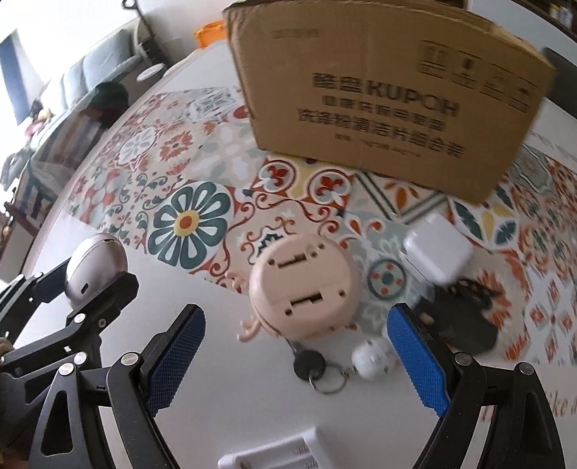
- Give the depth of the open cardboard box at pixel column 383, row 95 relative to the camera. Reply in plain English.
- Along the camera's viewing axis, the open cardboard box at pixel column 383, row 95 is 14.7cm out.
- Depth comparison between the spot at pixel column 145, row 369 and the white adapter at pixel column 438, row 249: which is farther? Reply in plain English.
- Ranking the spot at pixel column 145, row 369 and the white adapter at pixel column 438, row 249 by depth, the farther comes out as the white adapter at pixel column 438, row 249.
- checking depth order, the spot at pixel column 138, row 411 or the spot at pixel column 97, row 268 nearer the camera? Reply in plain English.
- Comparing the spot at pixel column 138, row 411 and the spot at pixel column 97, row 268, the smaller distance from the camera belongs to the spot at pixel column 138, row 411.
- How far back from the spot at pixel column 457, row 112 is the spot at pixel column 260, row 69 along the optical axis? Reply in plain English.
- Relative to the spot at pixel column 457, row 112, the spot at pixel column 260, row 69 is further back by 3.7cm.
- what depth is the spot at pixel column 409, row 178 at
Reply in plain English.
- The distance from the camera to the spot at pixel column 409, row 178 is 20.4cm.
- Tell me how far into the scene the spot at pixel column 284, row 314 sits, measured from the camera. Reply in plain English.
- Relative to the camera, the spot at pixel column 284, row 314 sits at a depth of 13.9cm.
- What distance is there between the open cardboard box at pixel column 383, row 95 and the white adapter at pixel column 438, row 249? Reply in plain English.
- The actual distance between the open cardboard box at pixel column 383, row 95 and the white adapter at pixel column 438, row 249 is close to 11.2cm.
